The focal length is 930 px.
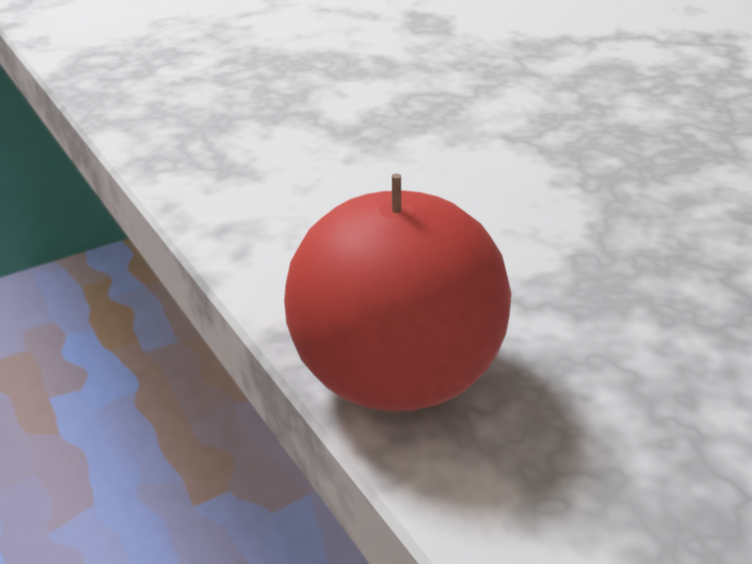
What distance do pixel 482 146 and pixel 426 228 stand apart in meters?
0.166

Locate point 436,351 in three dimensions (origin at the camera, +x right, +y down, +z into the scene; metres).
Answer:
(0.015, 0.017, 0.231)

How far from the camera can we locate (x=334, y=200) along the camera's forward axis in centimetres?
35.8

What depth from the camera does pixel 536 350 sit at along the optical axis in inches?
11.15

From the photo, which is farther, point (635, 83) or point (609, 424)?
point (635, 83)

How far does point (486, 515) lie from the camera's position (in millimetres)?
232

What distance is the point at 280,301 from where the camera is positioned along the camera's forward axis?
12.06 inches

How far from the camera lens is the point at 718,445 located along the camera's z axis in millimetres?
250

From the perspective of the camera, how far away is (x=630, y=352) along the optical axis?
0.925 feet

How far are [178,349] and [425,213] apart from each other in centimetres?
127.1

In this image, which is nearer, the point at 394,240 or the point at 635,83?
the point at 394,240

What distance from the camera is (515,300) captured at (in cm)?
30.4

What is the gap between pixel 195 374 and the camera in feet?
4.647

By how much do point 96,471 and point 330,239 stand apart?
111.4 centimetres

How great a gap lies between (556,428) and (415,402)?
0.043 metres

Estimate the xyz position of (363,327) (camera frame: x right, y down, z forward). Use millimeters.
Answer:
(-3, 11, 229)

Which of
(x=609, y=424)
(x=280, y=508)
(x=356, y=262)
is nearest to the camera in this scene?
(x=356, y=262)

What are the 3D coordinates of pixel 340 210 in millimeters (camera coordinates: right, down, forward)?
(-9, -19, 248)

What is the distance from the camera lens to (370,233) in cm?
23.5

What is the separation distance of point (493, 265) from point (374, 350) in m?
0.039

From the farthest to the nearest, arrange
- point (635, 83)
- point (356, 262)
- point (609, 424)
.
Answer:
point (635, 83)
point (609, 424)
point (356, 262)

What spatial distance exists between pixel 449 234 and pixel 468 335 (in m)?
0.026
